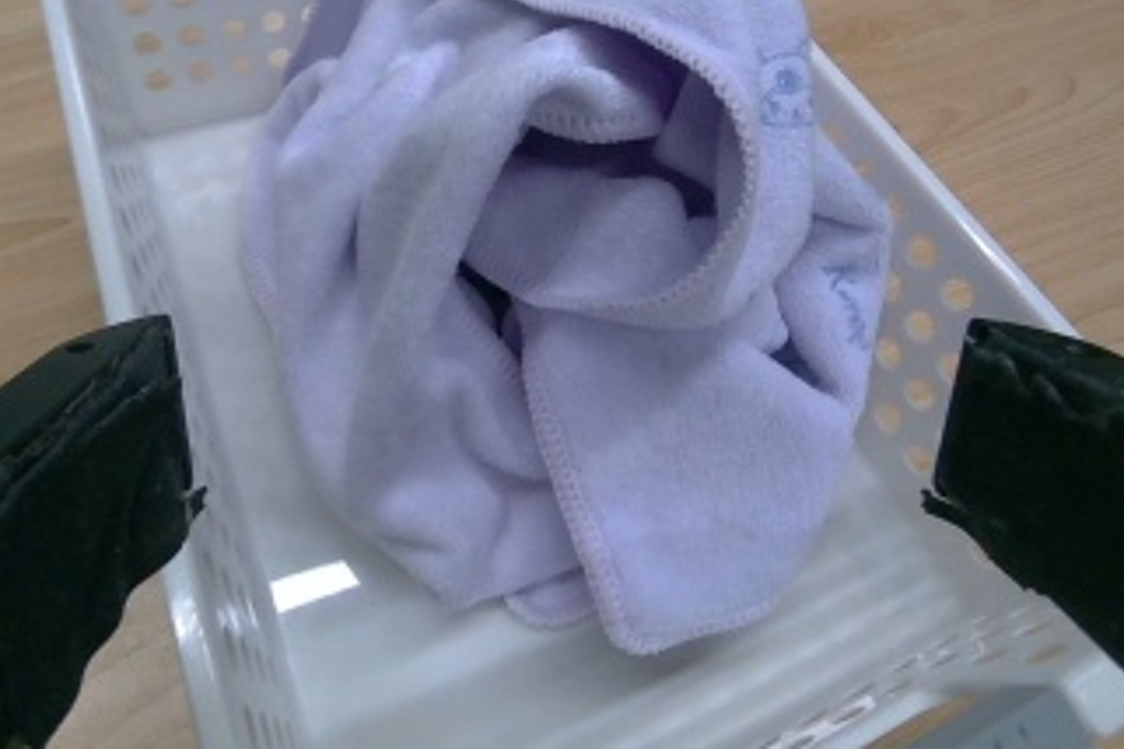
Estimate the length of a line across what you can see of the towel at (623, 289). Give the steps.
Real span ≈ 18.7 cm
Edges: (253, 285), (879, 292)
Apparent span = √((879 - 253)² + (292 - 285)²) = 626 px
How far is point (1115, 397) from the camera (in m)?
0.07
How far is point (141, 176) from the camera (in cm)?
25.4
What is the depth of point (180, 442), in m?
0.09
